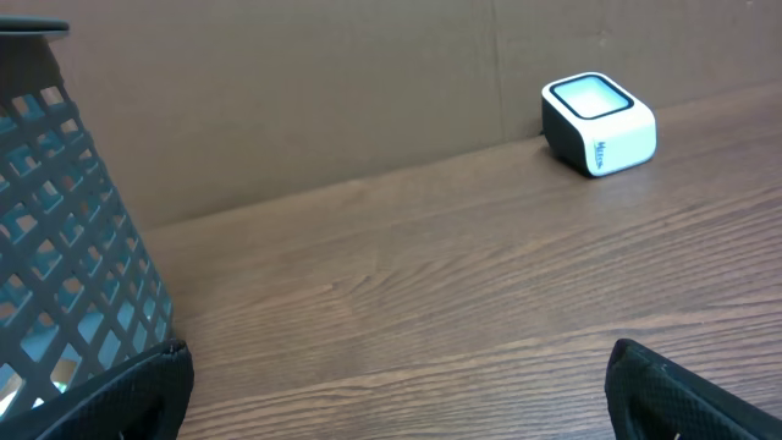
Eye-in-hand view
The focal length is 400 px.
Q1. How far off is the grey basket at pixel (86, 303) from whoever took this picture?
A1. 23.6 cm.

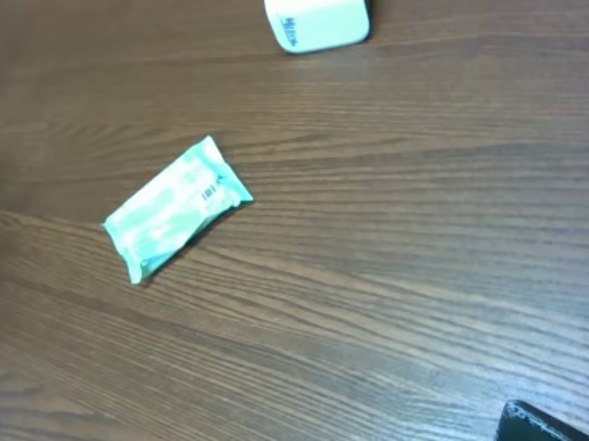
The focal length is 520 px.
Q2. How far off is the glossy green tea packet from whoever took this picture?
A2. 46.3 cm.

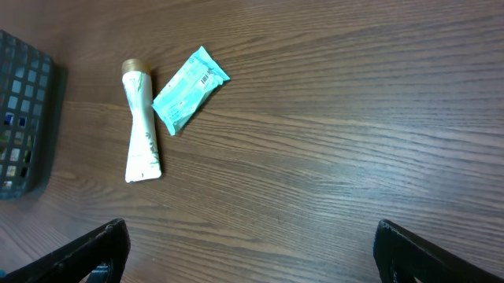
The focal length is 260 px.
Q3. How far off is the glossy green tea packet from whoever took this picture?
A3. 40.0 cm.

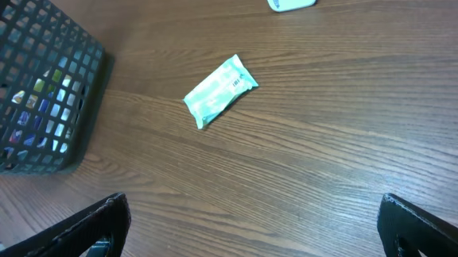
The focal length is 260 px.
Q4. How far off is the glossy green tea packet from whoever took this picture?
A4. 45.7 cm.

